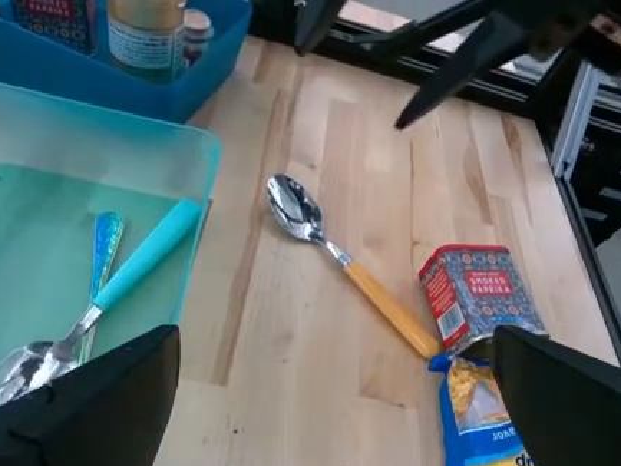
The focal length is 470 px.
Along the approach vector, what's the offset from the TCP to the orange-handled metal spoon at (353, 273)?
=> Approximately 24.3 cm.
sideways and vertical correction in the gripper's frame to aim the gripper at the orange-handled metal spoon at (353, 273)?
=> The alignment correction needed for the orange-handled metal spoon at (353, 273) in the tool frame is 3.2 cm right and 7.6 cm down.
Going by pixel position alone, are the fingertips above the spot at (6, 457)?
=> Yes.
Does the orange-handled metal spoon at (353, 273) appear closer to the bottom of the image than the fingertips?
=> No.
